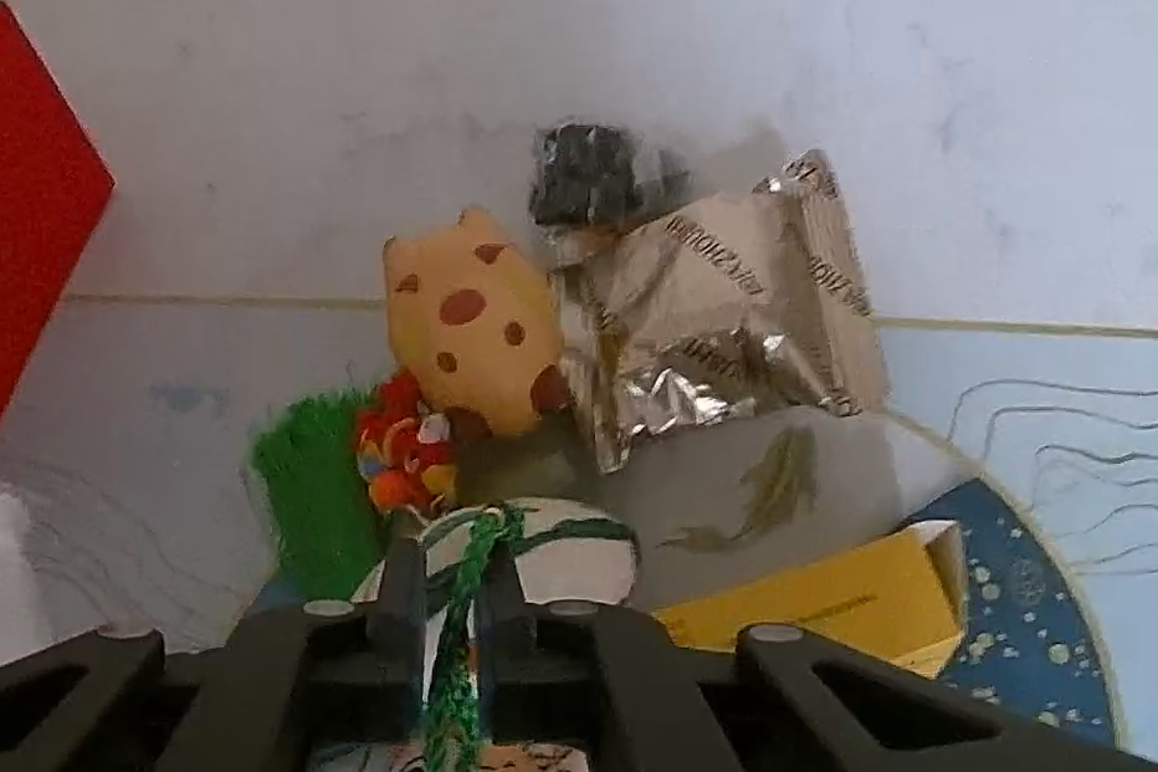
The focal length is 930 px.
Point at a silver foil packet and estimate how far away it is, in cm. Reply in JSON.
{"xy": [732, 321], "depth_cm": 22.8}
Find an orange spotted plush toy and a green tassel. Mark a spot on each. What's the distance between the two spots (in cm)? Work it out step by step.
Orange spotted plush toy: at (471, 333), depth ~ 23.2 cm
Green tassel: at (316, 482), depth ~ 27.5 cm
Gap in the image plane ~ 6.3 cm
Depth gap = 27.5 - 23.2 = 4.3 cm
Total distance = sqrt(gap in the image plane**2 + depth gap**2) = sqrt(6.3**2 + 4.3**2) = 7.6 cm
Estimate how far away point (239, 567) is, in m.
0.27
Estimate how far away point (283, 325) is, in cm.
32.2
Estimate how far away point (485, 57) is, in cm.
39.3
